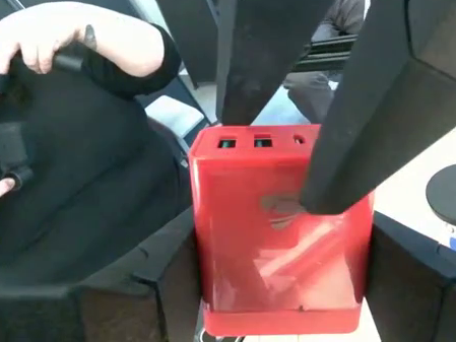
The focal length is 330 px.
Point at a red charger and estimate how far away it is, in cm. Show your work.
Position in the image: (282, 234)
Edge pixels: (195, 231), (371, 226)
Apparent size = sqrt((371 - 195)**2 + (231 - 226)**2) = 176 px
True size ~ 4.5 cm
Depth = focal length * true size / apparent size = 330 * 4.5 / 176 = 8.4 cm
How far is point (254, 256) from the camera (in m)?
0.087
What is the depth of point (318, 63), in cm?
58.6
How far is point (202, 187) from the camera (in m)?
0.081
